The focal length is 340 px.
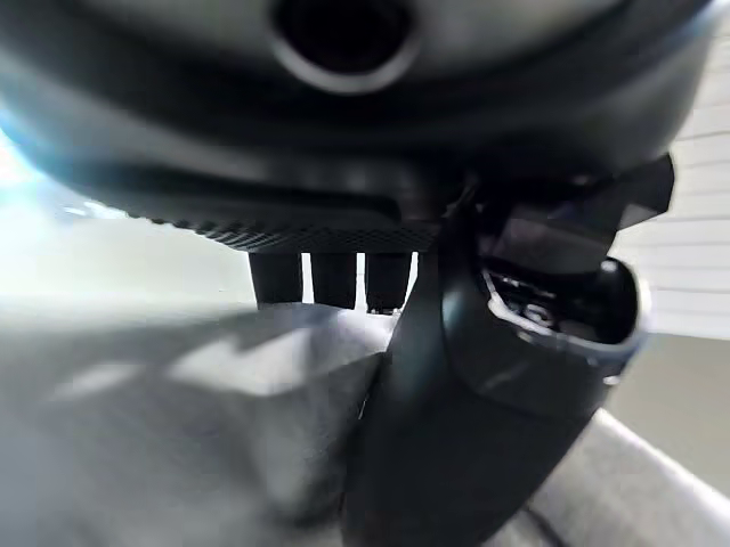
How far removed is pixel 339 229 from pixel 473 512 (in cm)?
7.2

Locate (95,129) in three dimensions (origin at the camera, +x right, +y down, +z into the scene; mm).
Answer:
(-41, -23, 50)

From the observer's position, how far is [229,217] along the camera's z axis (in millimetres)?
65

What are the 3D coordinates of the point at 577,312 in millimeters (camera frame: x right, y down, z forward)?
(39, 5, 70)

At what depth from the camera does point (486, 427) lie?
0.069 meters

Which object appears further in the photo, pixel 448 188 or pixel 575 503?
pixel 575 503

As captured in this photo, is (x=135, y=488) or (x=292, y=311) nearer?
(x=135, y=488)

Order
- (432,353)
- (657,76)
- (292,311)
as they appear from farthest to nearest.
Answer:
1. (292,311)
2. (432,353)
3. (657,76)

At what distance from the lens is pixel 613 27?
4.2 cm

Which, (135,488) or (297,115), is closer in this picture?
(297,115)

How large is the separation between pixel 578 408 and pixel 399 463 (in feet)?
0.134

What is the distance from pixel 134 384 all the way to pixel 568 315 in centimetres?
10.2

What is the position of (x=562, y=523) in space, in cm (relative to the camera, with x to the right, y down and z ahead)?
(4.4, 5.8, 8.4)

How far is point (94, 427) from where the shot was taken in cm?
7.9

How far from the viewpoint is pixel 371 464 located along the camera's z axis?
3.44 inches

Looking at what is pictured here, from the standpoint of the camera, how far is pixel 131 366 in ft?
0.288

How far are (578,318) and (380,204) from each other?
1.77 inches

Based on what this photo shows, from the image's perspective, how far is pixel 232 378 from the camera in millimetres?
90

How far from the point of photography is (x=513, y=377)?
2.47 inches

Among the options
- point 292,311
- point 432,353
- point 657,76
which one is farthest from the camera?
point 292,311

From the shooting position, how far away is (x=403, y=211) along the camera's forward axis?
0.066 meters

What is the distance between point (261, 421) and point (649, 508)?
99 mm

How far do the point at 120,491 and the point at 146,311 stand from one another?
4.6cm
